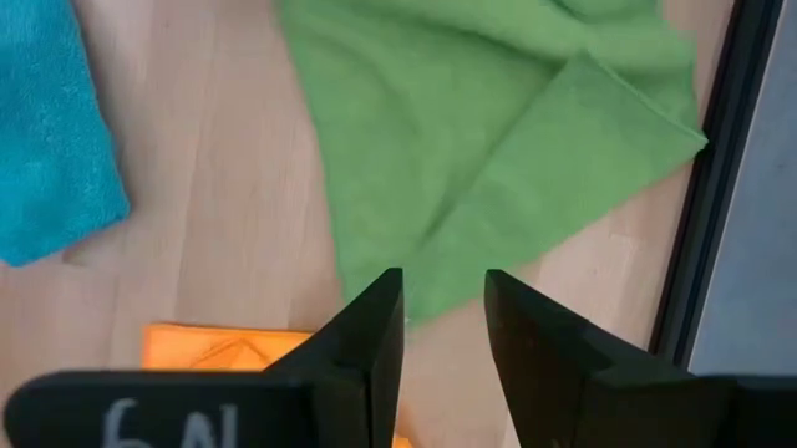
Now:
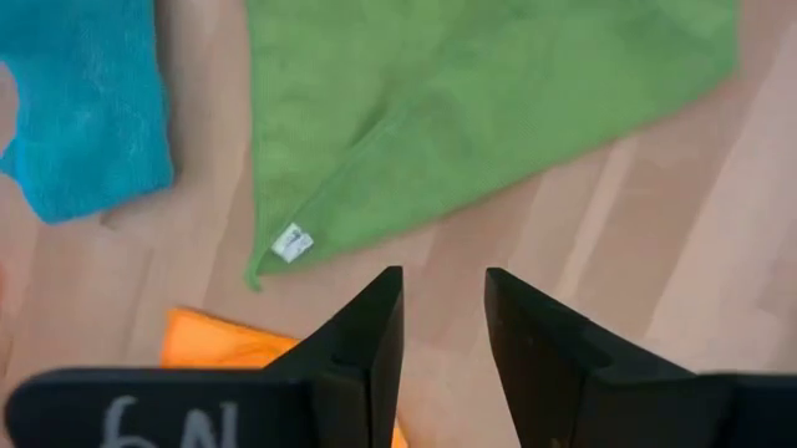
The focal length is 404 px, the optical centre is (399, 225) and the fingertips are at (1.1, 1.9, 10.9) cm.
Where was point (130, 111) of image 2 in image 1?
[80, 155]
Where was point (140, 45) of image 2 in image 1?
[81, 96]
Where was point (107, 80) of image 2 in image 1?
[54, 130]
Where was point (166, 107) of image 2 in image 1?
[113, 147]
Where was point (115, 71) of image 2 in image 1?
[61, 122]
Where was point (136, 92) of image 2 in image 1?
[83, 137]
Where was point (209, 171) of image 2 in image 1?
[162, 199]
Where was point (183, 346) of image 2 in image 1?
[162, 356]
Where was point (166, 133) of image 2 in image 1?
[117, 169]
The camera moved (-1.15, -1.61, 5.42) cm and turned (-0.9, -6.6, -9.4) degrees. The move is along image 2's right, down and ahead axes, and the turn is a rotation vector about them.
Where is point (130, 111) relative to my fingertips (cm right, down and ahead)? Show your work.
Match in image 1: (80, 155)
Lens distortion: small
Without the rotation = (80, 155) rotated by (0.9, 6.6, 9.4) degrees = (163, 110)
Disparity in x = 163 - 130 = 33 px
Pixels from centre = 163 - 399 = -236 px
Depth = (focal length * move right - pixels from centre * move ahead) / disparity = (404 * (-1.15) - (-236) * 5.42) / 33 = (-464.6 - (-1279.12)) / 33 = 814.52 / 33 = 24.7 cm
Right of the camera: about -16.7 cm
Down from the camera: about -7.1 cm
From the fingertips = (right, down, depth) - fingertips = (-16.7, -7.1, 24.7) - (1.1, 1.9, 10.9) = (-17.8, -9.0, 13.8) cm
Is that point where the fingertips would close? no
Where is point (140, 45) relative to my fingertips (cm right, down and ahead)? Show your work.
Match in image 1: (81, 96)
Lens distortion: small
Without the rotation = (81, 96) rotated by (0.9, 6.6, 9.4) degrees = (172, 56)
Disparity in x = 172 - 140 = 32 px
Pixels from centre = 172 - 399 = -227 px
Depth = (focal length * move right - pixels from centre * move ahead) / disparity = (404 * (-1.15) - (-227) * 5.42) / 32 = (-464.6 - (-1230.34)) / 32 = 765.74 / 32 = 23.9 cm
Right of the camera: about -15.5 cm
Down from the camera: about -10.8 cm
From the fingertips = (right, down, depth) - fingertips = (-15.5, -10.8, 23.9) - (1.1, 1.9, 10.9) = (-16.6, -12.7, 13.0) cm
Is that point where the fingertips would close? no
